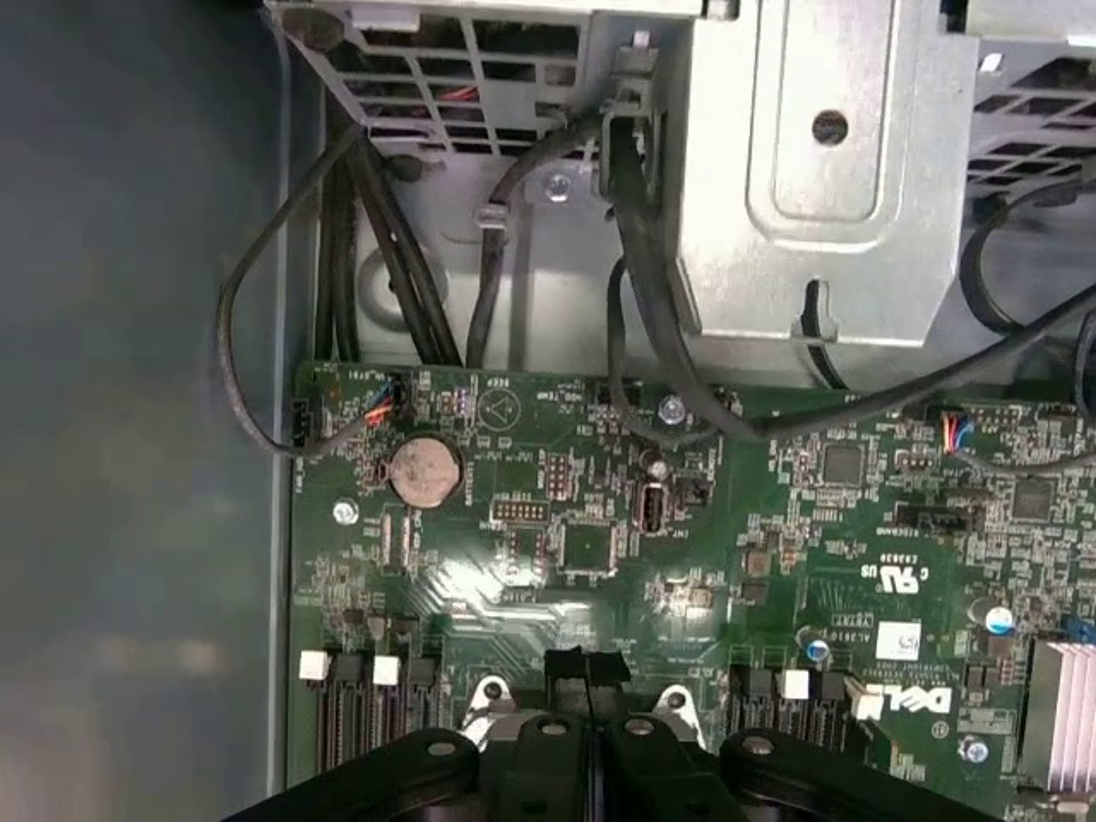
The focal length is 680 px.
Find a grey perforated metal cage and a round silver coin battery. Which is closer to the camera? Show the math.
Grey perforated metal cage: pixel (822, 172), depth ≈ 11.5 cm
Round silver coin battery: pixel (425, 468), depth ≈ 19.8 cm
Depths: 11.5 < 19.8
Closer: grey perforated metal cage
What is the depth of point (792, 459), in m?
0.20
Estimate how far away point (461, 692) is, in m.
0.21
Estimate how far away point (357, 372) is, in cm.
20.2
